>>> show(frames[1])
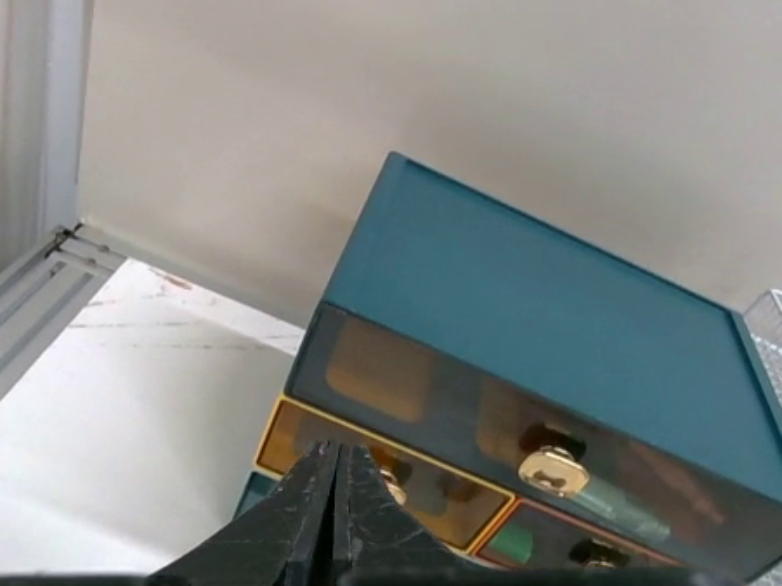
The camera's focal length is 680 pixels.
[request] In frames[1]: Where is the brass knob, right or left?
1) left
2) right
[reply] 2) right
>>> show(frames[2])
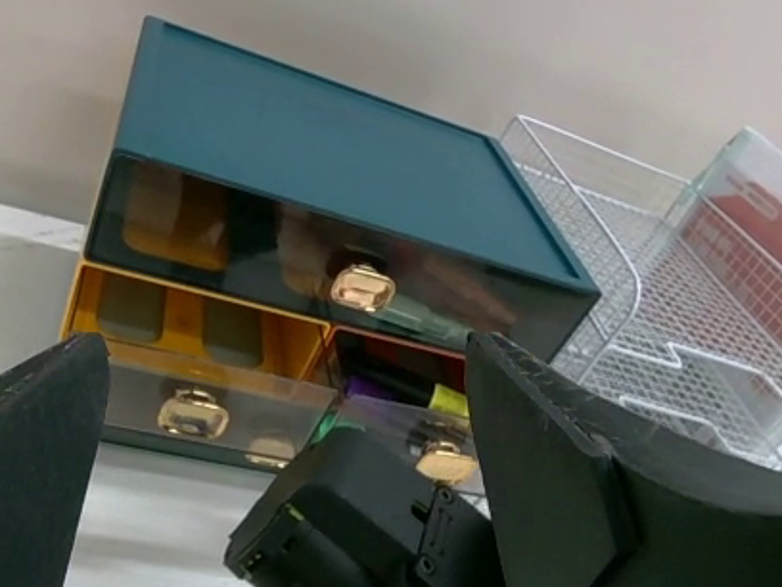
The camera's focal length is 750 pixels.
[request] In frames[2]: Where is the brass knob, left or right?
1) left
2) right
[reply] 1) left
